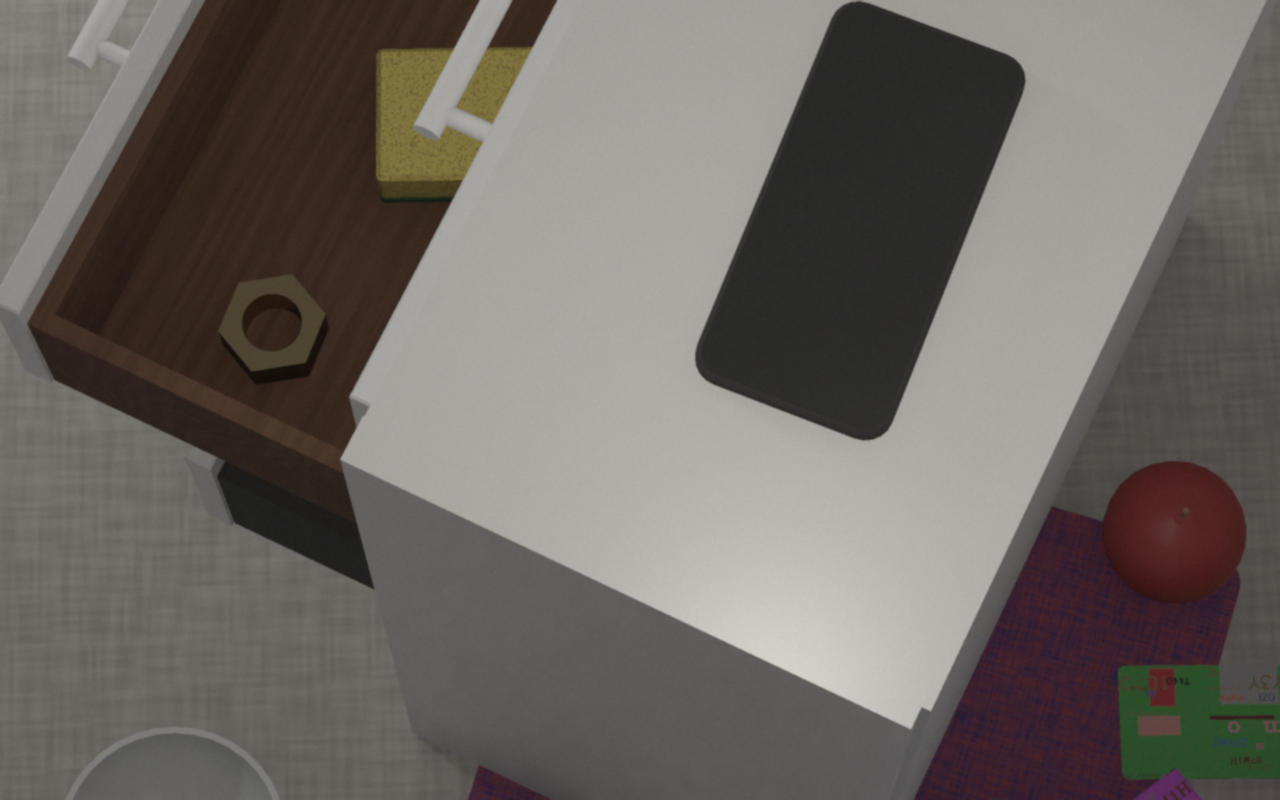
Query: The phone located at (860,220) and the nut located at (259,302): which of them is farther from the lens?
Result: the nut
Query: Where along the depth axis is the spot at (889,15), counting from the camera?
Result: 1.5 meters
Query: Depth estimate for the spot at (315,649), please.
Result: 1.9 meters
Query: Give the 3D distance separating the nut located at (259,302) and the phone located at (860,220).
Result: 0.3 meters
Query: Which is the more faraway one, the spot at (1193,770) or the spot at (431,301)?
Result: the spot at (1193,770)
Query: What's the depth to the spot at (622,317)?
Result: 1.4 meters
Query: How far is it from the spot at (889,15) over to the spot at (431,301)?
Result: 0.2 meters
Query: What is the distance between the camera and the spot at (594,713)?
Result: 1.6 meters
